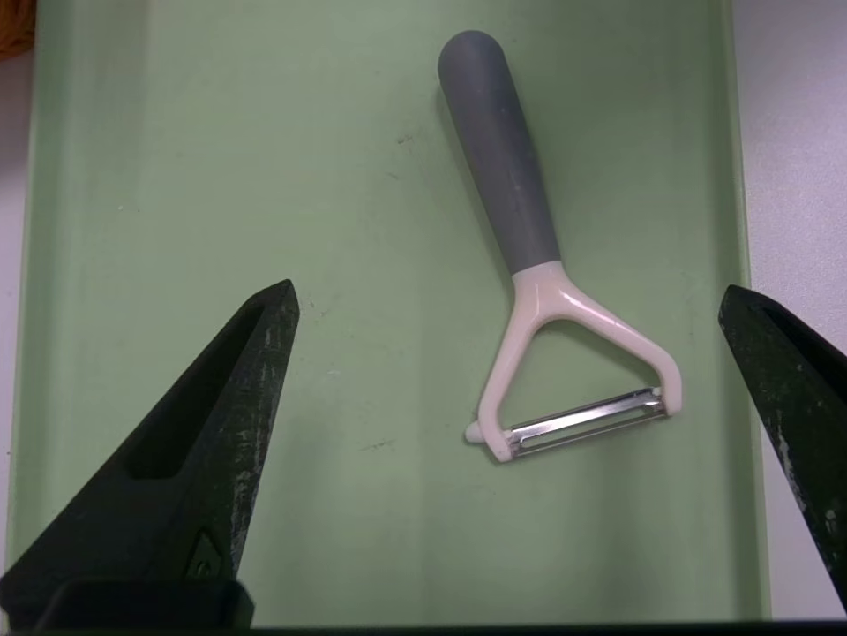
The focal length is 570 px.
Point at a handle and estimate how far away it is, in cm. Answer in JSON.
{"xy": [474, 73], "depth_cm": 18.5}
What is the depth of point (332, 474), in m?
0.204
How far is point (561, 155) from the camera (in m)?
0.199
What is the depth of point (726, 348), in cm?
18.3
